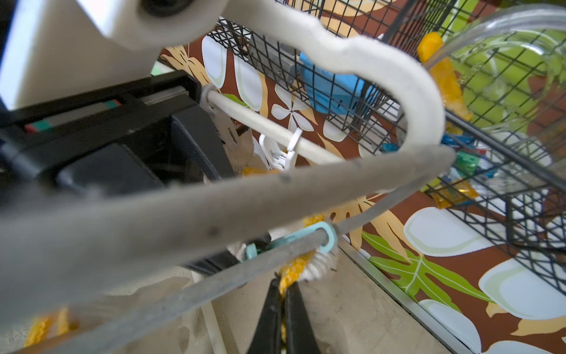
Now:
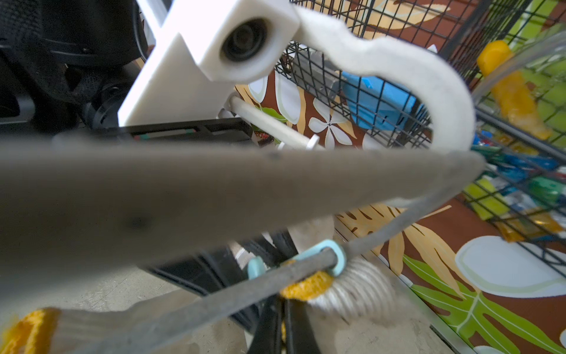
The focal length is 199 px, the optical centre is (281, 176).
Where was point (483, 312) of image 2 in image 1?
[425, 272]
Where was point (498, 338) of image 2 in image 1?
[436, 292]
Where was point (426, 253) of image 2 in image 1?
[380, 228]
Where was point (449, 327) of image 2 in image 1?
[400, 288]
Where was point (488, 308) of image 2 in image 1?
[428, 268]
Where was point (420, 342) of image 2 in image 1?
[377, 305]
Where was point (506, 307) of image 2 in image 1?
[442, 265]
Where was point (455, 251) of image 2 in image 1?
[403, 223]
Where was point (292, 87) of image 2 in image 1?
[252, 71]
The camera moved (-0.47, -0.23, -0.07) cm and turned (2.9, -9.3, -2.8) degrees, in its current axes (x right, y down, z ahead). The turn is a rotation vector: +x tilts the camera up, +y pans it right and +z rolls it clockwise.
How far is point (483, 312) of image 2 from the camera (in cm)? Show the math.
In image 1: (425, 272)
Lens distortion: small, but non-square pixels can throw off triangulation
Depth by eye ≈ 28.4 cm
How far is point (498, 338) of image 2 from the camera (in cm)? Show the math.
In image 1: (436, 292)
Lens distortion: small, but non-square pixels can throw off triangulation
Depth by eye ≈ 28.2 cm
